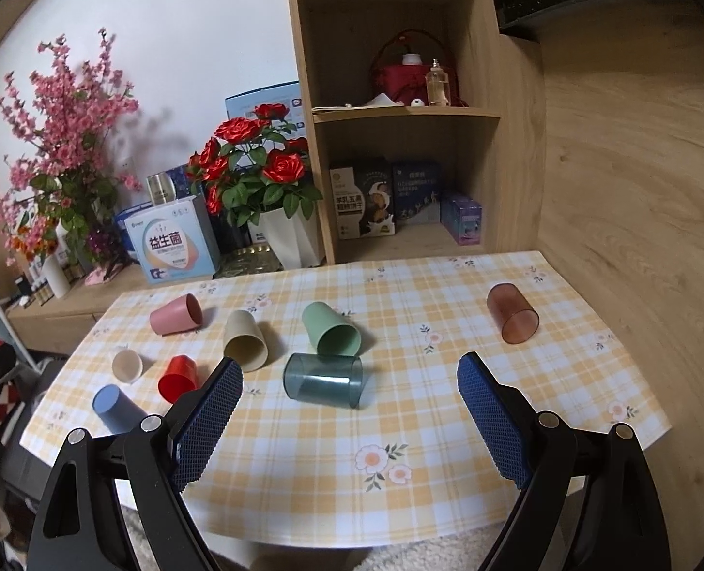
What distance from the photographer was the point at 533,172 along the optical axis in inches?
23.10

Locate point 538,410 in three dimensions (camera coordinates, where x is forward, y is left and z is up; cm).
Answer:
(32.3, -25.3, -16.9)

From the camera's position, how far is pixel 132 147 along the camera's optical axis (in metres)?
0.853

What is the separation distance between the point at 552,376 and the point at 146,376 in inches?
27.24

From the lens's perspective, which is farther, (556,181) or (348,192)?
(348,192)

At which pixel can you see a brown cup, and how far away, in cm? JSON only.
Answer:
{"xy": [512, 313], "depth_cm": 41.5}

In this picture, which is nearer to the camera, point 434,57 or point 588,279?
point 588,279

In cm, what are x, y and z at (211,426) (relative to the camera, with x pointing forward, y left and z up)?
(8.3, 4.6, -4.6)

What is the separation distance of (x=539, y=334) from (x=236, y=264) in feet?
2.663

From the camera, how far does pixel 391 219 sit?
0.880 metres

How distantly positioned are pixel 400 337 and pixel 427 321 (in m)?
0.062

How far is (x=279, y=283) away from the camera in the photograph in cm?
68.4

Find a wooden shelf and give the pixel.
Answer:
[400, 121]

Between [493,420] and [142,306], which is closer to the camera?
[493,420]

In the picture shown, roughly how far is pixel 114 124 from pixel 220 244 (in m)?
0.630

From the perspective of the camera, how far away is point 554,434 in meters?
0.062

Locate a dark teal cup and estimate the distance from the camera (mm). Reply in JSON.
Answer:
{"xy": [323, 379], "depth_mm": 355}

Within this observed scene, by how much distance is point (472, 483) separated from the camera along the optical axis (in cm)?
26.2

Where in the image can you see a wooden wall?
(642, 179)

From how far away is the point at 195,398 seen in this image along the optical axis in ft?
0.268

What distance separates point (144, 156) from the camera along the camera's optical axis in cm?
87.8
